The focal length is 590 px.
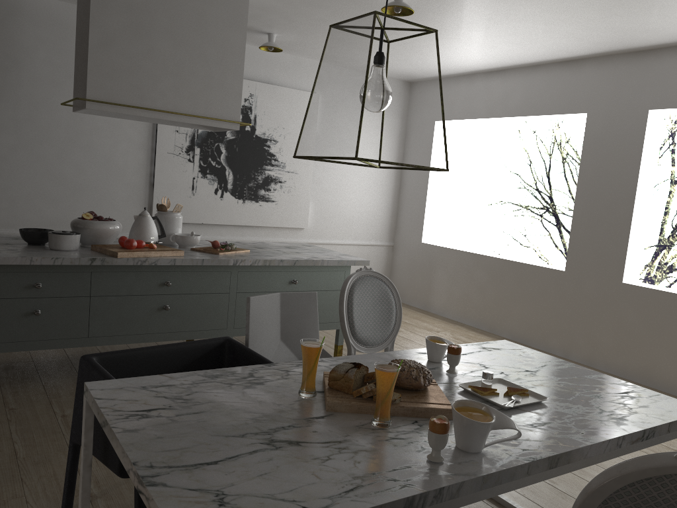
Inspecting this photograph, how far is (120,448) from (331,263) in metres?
2.52

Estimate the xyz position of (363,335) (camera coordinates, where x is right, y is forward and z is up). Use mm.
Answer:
(115, 2721, -379)

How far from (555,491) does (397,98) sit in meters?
4.64

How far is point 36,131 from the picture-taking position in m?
4.46

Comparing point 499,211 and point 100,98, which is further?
point 499,211

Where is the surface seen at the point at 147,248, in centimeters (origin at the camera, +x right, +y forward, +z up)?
(-106, 327, 3)

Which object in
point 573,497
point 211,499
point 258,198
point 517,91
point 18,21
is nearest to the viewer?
point 211,499

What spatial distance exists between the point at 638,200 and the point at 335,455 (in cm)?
378

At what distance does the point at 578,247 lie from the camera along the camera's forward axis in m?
4.65

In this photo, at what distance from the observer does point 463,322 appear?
18.6 ft

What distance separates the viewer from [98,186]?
4.76m

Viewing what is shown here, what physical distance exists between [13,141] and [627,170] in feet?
15.0

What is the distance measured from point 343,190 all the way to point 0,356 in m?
3.55

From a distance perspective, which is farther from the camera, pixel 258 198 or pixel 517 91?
pixel 258 198

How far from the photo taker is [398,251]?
6.49 m

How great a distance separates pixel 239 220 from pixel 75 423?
365 cm

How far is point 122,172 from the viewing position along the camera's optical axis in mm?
4845

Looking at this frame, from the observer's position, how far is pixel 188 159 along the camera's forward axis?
201 inches

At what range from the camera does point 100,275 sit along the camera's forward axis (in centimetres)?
308

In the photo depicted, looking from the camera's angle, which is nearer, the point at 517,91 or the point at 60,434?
the point at 60,434

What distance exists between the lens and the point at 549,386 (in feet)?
6.67

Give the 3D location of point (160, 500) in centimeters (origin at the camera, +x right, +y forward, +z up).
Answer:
(-34, 111, -47)

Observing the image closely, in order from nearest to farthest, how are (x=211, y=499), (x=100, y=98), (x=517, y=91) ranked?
(x=211, y=499)
(x=100, y=98)
(x=517, y=91)
